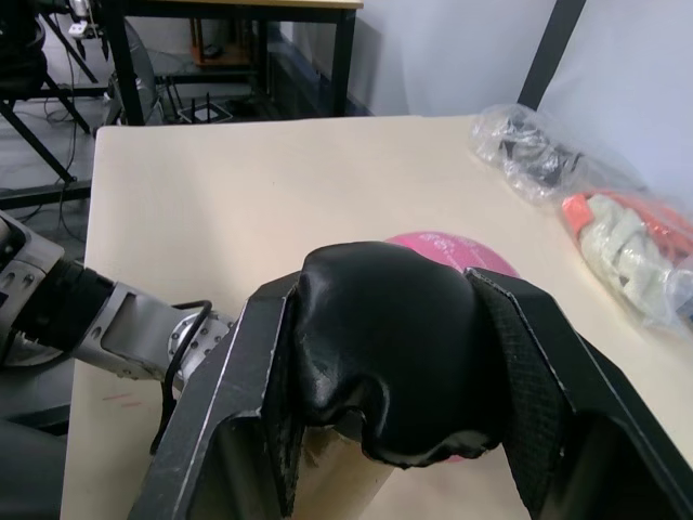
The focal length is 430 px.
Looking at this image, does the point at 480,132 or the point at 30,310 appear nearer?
the point at 30,310

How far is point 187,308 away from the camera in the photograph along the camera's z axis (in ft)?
1.229

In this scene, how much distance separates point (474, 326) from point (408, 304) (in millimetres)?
13

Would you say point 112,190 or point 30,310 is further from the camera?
point 112,190

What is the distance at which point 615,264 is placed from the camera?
1.787 ft

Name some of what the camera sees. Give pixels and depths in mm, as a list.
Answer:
- black handle (390,348): 68 mm

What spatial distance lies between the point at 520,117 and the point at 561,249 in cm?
31.1

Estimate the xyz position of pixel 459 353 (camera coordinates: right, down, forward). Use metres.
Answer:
(0.019, 0.016, 0.070)

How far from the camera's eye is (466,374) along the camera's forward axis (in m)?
0.069

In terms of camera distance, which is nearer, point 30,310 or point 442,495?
point 30,310

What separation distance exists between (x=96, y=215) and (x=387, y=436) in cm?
60.2

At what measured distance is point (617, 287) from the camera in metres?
0.538

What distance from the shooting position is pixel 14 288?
0.886 ft

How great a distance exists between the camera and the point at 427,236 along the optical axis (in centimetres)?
33.0

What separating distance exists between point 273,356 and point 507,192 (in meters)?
0.728

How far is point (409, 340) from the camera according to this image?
6.9 cm

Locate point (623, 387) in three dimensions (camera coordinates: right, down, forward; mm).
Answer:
(40, 19, 60)

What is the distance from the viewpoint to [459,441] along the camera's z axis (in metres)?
0.067
